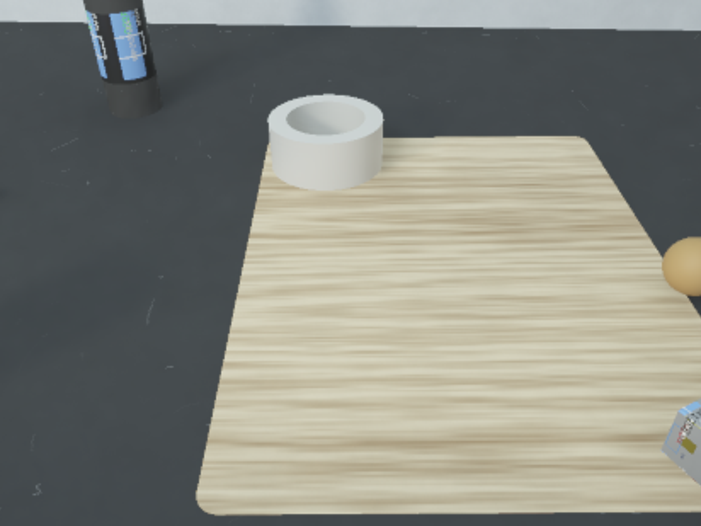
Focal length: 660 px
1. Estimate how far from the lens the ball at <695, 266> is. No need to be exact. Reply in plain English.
The camera is 46 cm from the ball at <695, 266>.
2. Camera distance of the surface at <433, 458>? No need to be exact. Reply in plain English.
I'd say 37 cm.
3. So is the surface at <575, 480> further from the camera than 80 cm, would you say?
no
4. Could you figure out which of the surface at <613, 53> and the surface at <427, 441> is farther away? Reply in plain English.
The surface at <613, 53> is farther.
